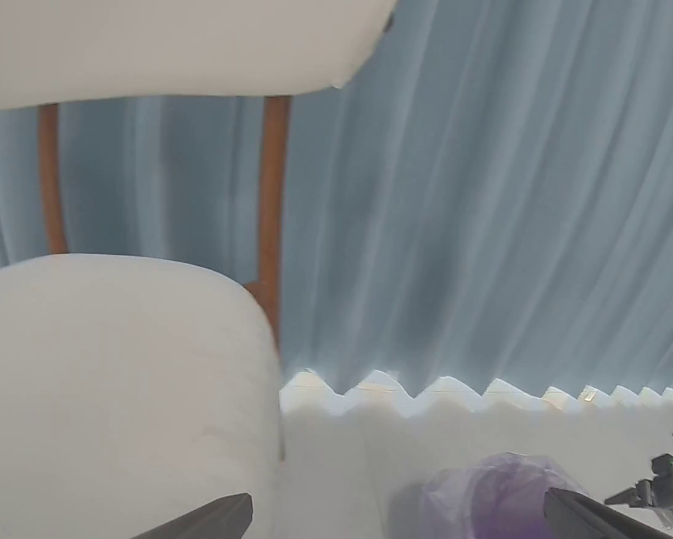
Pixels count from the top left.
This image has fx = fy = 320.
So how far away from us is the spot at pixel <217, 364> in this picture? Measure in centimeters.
~18.7 cm.
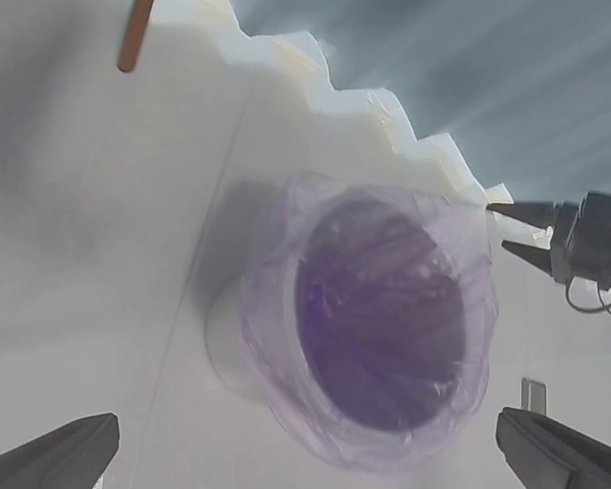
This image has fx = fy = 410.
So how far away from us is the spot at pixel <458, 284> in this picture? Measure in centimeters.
~42.9 cm.
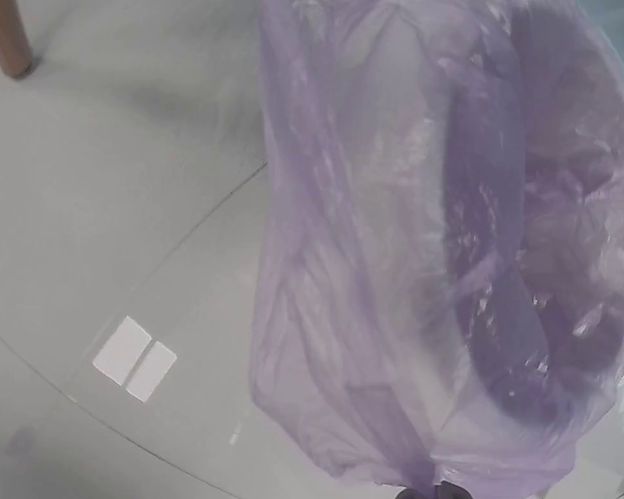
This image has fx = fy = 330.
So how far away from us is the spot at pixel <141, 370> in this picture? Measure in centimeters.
~27.1 cm.
